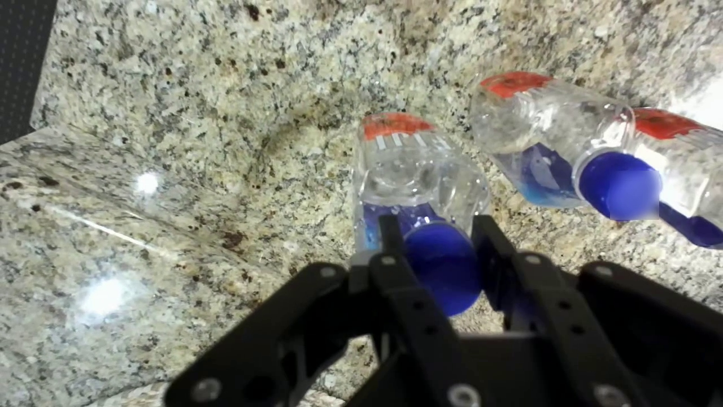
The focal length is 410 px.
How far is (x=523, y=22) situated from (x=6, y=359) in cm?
46.9

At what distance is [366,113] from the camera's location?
1.158ft

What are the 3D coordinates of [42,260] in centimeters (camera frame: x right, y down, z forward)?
(-21.2, 3.7, 27.4)

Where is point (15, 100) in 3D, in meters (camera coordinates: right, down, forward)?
(-0.288, -0.086, 0.343)

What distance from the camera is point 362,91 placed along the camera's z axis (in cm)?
34.5

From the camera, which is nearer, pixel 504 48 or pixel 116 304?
pixel 116 304

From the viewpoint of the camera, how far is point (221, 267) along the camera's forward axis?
0.945 ft

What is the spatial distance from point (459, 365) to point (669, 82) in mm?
385

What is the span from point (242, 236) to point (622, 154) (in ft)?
0.903

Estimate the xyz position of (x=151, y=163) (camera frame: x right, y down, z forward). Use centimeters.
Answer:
(-18.9, -3.7, 36.8)

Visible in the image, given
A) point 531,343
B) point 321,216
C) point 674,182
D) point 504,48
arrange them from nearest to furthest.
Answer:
point 531,343
point 674,182
point 504,48
point 321,216

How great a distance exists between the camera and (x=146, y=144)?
0.361 meters

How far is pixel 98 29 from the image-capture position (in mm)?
321

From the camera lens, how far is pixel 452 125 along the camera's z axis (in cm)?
35.9

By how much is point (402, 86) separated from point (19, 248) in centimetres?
29.5

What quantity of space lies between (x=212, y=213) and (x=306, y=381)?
275 mm

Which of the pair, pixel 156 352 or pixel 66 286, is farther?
pixel 156 352

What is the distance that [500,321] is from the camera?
453 mm

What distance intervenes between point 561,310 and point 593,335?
0.033 feet

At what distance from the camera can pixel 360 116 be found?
35.4 cm

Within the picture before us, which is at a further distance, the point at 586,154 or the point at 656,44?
the point at 656,44

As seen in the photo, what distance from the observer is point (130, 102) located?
1.132 feet

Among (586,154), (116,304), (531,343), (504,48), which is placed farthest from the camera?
(504,48)
